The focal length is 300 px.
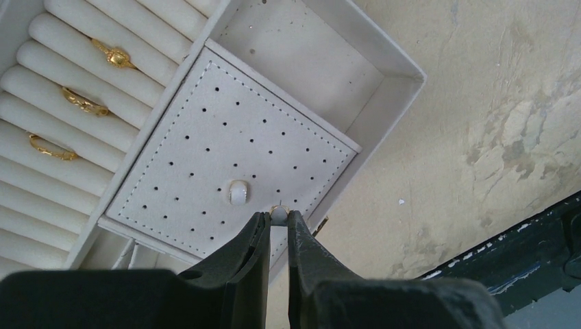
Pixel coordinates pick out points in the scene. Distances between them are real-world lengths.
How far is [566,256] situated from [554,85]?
0.677ft

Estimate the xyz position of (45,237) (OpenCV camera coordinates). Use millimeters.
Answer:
(-134, 38, 156)

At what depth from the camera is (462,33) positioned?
9.29 inches

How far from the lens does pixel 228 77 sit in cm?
14.2

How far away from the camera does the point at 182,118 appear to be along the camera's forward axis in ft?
0.475

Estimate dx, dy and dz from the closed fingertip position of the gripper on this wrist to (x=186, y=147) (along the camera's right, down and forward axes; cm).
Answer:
(-4.8, -3.5, 0.1)

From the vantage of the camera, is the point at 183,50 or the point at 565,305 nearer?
the point at 183,50

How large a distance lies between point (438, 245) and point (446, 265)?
0.097 ft

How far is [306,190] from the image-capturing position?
0.170 metres

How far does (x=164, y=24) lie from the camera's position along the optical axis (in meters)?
0.137

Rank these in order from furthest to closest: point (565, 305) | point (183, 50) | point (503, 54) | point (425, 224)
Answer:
point (565, 305), point (425, 224), point (503, 54), point (183, 50)

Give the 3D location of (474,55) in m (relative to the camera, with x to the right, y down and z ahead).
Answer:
(0.150, -0.094, 0.244)

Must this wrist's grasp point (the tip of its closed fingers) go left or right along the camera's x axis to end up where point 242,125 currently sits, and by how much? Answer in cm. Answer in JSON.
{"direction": "left", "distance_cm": 1.9}

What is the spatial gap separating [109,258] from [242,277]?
17.0 cm

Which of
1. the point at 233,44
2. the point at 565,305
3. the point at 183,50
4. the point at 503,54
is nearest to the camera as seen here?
the point at 183,50

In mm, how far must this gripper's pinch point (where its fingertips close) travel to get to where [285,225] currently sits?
32

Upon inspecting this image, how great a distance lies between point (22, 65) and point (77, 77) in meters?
0.022

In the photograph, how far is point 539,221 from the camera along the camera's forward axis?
12.50 inches

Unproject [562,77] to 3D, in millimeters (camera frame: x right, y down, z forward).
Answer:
(246, -82, 267)

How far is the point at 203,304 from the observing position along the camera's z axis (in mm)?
39

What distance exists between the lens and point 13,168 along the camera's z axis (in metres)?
0.143

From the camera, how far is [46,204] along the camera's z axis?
15.1cm

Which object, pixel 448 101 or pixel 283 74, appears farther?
pixel 448 101

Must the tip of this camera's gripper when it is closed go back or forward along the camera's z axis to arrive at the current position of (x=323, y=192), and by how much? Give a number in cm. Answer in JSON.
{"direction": "forward", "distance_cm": 2.3}

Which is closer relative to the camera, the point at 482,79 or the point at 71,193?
the point at 71,193

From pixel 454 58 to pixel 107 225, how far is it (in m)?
0.274

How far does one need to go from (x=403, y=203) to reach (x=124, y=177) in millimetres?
231
